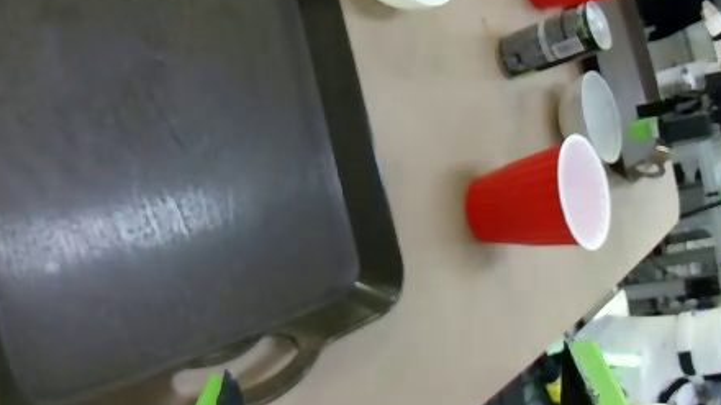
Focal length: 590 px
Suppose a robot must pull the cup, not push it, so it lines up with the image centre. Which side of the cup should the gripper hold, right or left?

Left

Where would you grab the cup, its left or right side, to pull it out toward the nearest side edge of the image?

Right

